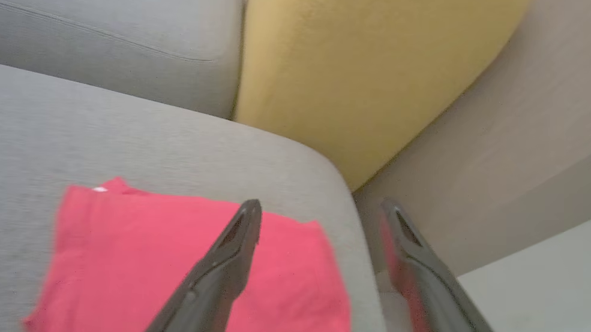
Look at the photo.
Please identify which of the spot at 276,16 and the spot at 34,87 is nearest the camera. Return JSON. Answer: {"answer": "spot at 34,87"}
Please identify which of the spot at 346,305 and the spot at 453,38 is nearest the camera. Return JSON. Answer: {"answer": "spot at 346,305"}
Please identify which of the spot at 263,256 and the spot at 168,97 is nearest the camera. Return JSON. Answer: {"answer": "spot at 263,256"}
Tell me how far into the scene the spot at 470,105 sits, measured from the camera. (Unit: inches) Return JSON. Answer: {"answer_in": 18.1}
